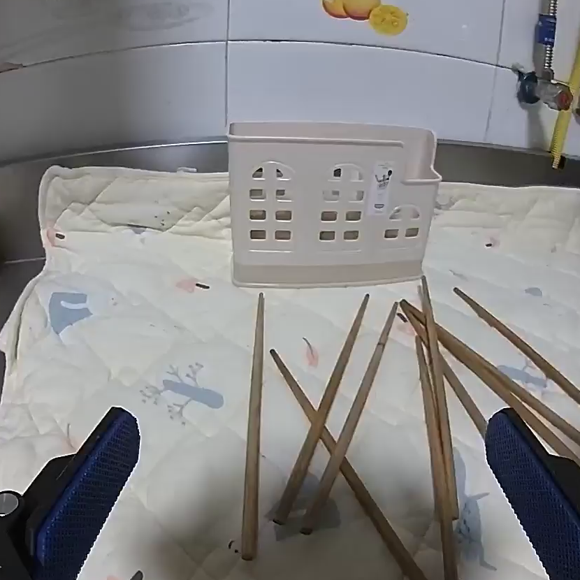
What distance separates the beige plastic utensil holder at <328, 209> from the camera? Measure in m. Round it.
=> ~0.37 metres.
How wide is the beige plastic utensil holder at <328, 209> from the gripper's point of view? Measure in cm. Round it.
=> ~19 centimetres.
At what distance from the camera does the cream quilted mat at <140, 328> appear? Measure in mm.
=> ~336 millimetres.
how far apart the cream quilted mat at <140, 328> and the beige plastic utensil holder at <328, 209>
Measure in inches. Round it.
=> ~7 inches.
